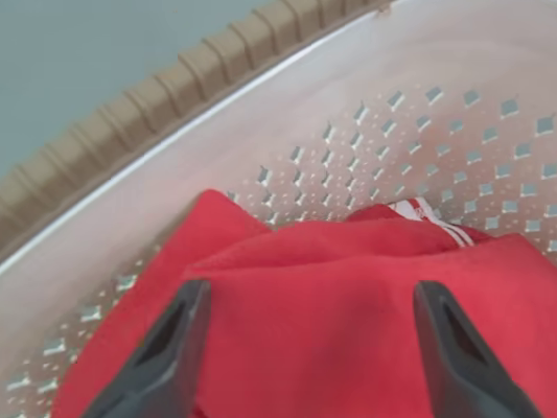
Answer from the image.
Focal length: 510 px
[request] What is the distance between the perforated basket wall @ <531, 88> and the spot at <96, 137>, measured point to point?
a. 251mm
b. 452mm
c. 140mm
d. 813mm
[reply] c.
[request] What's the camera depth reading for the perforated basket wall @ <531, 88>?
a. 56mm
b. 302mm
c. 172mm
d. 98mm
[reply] c.
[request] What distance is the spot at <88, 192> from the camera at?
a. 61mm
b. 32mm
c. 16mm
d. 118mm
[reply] d.
